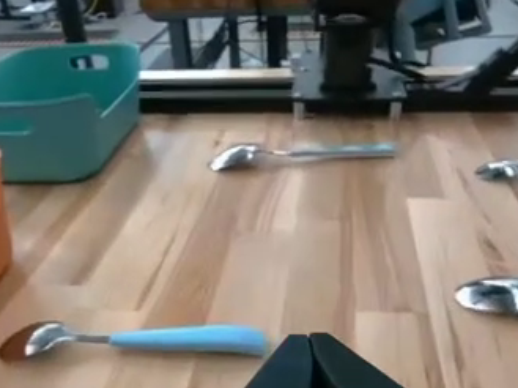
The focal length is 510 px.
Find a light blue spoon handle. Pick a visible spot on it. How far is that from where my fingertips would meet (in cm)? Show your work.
Where the fingertips would meet: at (313, 359), depth: about 11.0 cm
Light blue spoon handle: at (225, 338), depth: about 27.9 cm
Ahead = object depth - fingertip depth = 27.9 - 11.0 = 16.9 cm
Right of the fingertips: about -3.2 cm
Down from the fingertips: about 1.8 cm
Total distance = sqrt(ahead^2 + right^2 + down^2) = sqrt(16.9^2 + (-3.2)^2 + 1.8^2) = 17.3 cm
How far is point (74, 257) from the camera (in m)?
0.37
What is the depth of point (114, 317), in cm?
31.3
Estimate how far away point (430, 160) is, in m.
0.47
